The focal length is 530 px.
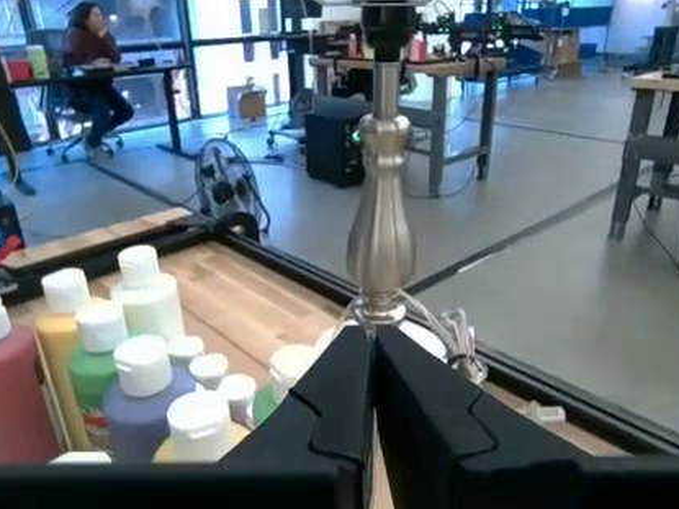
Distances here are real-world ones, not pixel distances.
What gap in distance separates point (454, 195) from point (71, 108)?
10.296 ft

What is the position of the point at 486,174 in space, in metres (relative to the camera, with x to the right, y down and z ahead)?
(1.108, -0.603, 4.021)

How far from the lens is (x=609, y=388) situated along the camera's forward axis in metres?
1.812

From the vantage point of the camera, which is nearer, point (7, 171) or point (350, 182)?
point (350, 182)

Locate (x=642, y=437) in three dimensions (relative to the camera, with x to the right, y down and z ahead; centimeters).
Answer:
(23.9, 14.5, 41.8)

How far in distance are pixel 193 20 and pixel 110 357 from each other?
5.235m

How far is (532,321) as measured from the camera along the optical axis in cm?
220.7

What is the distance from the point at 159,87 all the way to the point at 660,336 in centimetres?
444.5

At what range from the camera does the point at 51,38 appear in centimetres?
418.6

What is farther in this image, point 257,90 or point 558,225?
point 257,90

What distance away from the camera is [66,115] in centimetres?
429.0

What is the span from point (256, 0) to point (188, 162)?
1872mm

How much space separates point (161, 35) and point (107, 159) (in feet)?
4.139

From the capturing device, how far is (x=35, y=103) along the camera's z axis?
4.209 meters

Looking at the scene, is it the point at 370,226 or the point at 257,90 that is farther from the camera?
the point at 257,90

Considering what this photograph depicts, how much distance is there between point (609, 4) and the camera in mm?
5563

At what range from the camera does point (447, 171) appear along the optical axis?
416.4cm

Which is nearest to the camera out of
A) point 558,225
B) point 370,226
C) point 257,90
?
point 370,226

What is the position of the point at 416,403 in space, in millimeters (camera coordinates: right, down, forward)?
(11, 20, 73)

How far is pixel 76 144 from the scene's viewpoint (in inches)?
178.56

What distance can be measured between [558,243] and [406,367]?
3074mm

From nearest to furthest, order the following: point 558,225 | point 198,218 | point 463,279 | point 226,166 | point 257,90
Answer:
point 198,218 < point 463,279 < point 226,166 < point 558,225 < point 257,90

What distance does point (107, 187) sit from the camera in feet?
12.614
